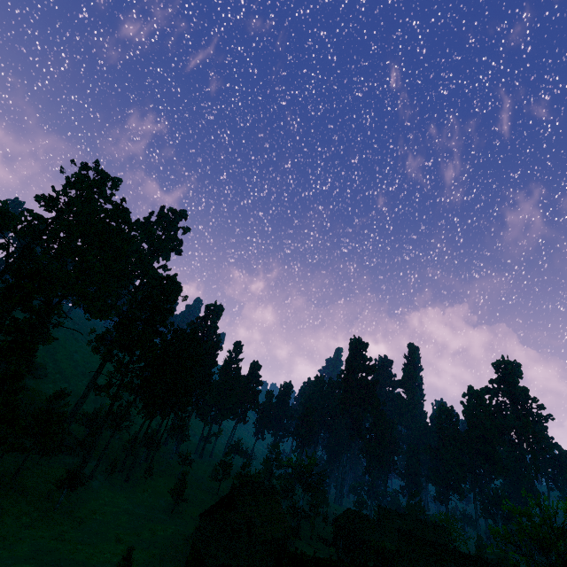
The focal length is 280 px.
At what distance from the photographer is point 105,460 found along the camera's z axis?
59.7 m

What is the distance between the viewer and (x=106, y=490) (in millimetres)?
46406

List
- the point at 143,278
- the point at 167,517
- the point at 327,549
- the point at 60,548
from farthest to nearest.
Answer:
1. the point at 143,278
2. the point at 327,549
3. the point at 167,517
4. the point at 60,548

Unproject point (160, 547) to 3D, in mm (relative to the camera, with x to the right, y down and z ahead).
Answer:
(-14986, 32299, 34625)

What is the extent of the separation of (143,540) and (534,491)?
101m

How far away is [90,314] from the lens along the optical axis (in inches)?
2099

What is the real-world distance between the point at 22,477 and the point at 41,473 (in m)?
3.21

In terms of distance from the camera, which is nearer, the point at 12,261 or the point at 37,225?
the point at 12,261

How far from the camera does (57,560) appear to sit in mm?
27422

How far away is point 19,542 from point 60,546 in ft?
12.4

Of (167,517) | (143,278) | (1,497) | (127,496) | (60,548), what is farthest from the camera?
(143,278)

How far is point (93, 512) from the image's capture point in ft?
127

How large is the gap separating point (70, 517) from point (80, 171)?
6334 centimetres

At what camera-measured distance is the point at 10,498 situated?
3356cm

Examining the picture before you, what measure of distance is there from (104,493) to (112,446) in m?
24.6

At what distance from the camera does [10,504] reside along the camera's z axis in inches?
1283

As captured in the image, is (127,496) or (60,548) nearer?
(60,548)

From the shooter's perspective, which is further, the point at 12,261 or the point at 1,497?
the point at 12,261

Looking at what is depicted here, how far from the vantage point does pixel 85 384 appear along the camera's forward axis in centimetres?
7962

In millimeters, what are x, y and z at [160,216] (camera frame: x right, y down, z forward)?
(-33543, -18285, 77500)

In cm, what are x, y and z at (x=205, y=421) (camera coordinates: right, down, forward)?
(-2119, 3766, 7750)

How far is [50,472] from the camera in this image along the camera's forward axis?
4194cm

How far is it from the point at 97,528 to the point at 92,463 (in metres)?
24.3
